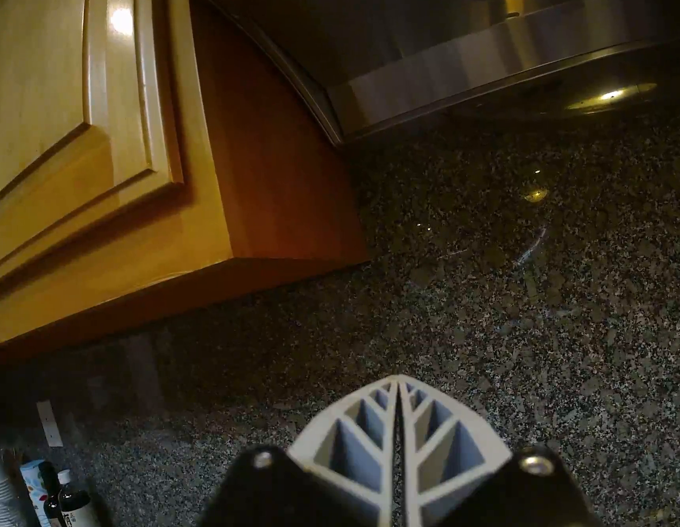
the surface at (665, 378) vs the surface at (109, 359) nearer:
The surface at (665, 378)
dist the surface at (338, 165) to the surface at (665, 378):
49 cm
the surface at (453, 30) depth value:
39 cm
